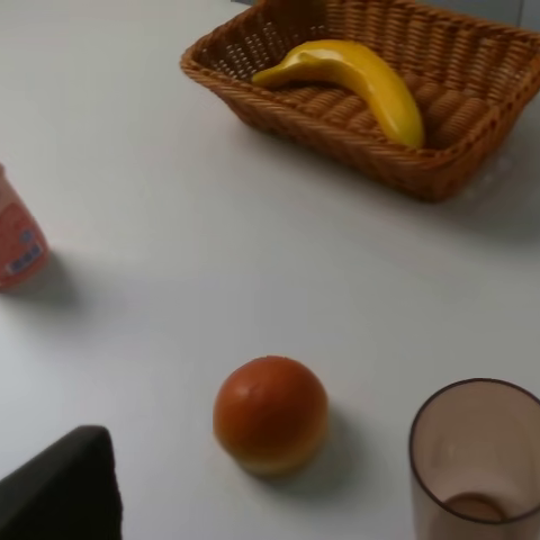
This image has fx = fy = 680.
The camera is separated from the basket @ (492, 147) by 55cm.
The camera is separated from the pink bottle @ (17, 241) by 49cm.
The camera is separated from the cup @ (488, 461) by 36cm.
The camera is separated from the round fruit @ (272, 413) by 37cm.
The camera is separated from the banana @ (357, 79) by 60cm.
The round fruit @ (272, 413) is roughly 6cm across.
